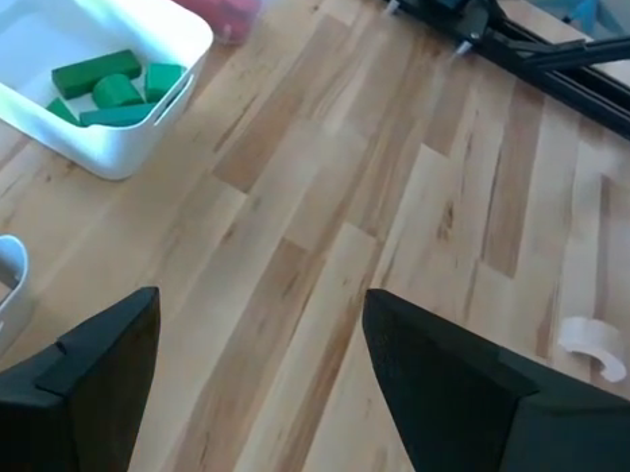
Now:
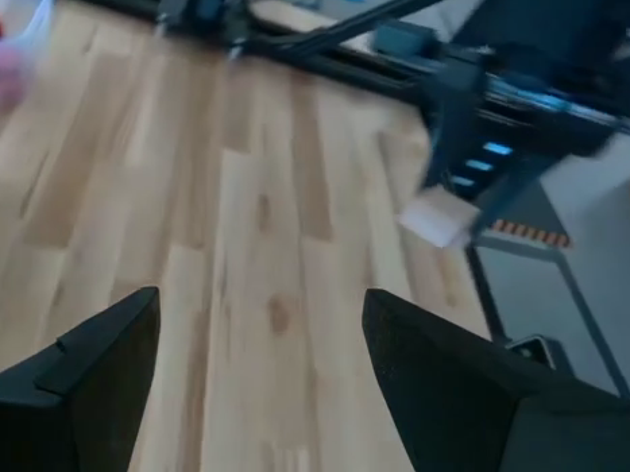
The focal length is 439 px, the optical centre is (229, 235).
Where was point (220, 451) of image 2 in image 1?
[335, 437]
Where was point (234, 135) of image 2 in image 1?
[437, 133]
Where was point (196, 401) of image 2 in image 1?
[326, 380]
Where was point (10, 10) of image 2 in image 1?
out of view
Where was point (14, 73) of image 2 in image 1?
[245, 15]
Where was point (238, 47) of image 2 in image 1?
[467, 43]
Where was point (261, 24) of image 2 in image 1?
[502, 24]
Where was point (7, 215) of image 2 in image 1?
[206, 145]
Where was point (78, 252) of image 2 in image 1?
[258, 200]
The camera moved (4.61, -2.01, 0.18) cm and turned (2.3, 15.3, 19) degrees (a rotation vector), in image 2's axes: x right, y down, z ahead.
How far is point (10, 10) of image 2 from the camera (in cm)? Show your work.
Match in image 1: out of view, so can't triangulate
Depth by eye ≈ 51.4 cm
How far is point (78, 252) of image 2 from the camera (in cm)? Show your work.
Match in image 1: (258, 200)
Lens distortion: small
Corrected for the turn = (258, 200) rotated by (-2.3, -15.3, -19) degrees = (131, 229)
Shift in x = 131 − 78 = 53 px
Pixels from centre = 131 − 229 = -98 px
Depth = (focal length × move right − pixels from centre × move ahead) ÷ shift = (439 × 4.61 − (-98) × 0.18) ÷ 53 = (2023.79 − (-17.64)) ÷ 53 = 2041.43 ÷ 53 = 38.5 cm
